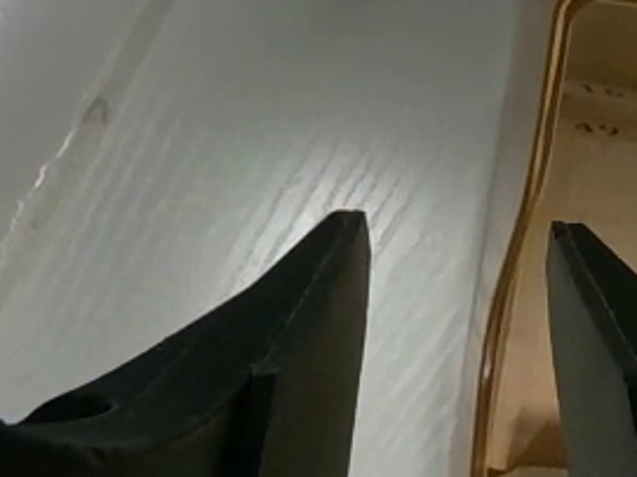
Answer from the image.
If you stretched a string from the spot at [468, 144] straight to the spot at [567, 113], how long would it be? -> It's about 2.8 cm.
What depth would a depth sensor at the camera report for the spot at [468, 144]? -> That's 21.1 cm.
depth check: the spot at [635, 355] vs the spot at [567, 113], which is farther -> The spot at [567, 113], by depth.
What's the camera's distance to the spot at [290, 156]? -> About 21.5 cm.
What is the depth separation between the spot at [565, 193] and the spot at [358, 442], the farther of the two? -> 5.3 cm behind.
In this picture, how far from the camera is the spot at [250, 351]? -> Maybe 9.6 cm.
